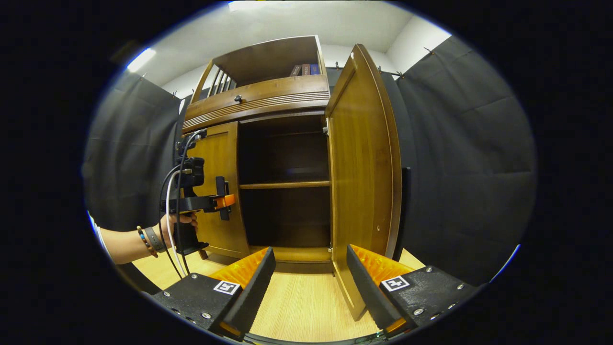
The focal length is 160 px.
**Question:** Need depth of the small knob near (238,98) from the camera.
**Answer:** About 0.408 metres

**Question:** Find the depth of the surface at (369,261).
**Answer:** About 0.106 metres

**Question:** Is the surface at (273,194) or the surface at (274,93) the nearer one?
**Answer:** The surface at (274,93)

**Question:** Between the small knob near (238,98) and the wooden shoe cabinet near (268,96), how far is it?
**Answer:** About 0.102 metres

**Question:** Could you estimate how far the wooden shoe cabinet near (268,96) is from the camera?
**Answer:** About 0.419 metres

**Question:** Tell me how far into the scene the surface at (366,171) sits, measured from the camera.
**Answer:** About 0.171 metres

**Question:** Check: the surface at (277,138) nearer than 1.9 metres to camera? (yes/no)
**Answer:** Yes

